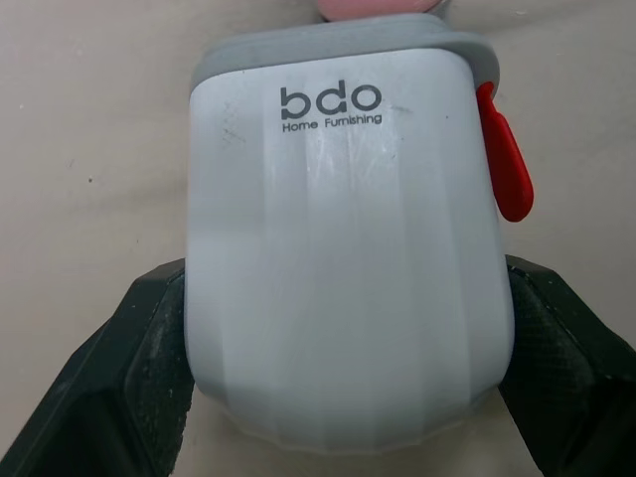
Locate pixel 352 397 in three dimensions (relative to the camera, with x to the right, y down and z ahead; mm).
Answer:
(5, 26, 63)

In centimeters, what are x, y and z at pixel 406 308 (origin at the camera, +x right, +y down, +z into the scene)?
(1.5, 1.2, 6.5)

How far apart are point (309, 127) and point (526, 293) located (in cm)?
5.1

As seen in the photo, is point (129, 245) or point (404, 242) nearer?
point (404, 242)

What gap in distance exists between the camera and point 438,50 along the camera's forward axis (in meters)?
0.08

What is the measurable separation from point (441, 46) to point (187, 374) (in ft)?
0.27

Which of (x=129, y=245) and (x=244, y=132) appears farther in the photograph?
(x=129, y=245)

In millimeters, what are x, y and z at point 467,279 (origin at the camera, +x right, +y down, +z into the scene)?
(25, 7, 66)

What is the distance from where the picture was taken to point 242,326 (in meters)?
0.07

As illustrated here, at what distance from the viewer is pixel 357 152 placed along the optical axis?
7.2 centimetres

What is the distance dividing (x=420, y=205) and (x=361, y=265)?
0.050 feet

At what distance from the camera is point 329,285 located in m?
0.07

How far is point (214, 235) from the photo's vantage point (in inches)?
2.82

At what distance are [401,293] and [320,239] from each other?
0.02 metres

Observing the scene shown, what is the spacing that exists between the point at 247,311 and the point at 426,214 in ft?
0.12

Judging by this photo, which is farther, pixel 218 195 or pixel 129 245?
pixel 129 245

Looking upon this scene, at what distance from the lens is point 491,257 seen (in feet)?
0.22

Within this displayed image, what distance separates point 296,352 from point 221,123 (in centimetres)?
4.7

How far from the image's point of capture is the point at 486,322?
65 millimetres

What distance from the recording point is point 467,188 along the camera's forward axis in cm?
7.0

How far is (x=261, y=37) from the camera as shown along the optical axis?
8.2 centimetres
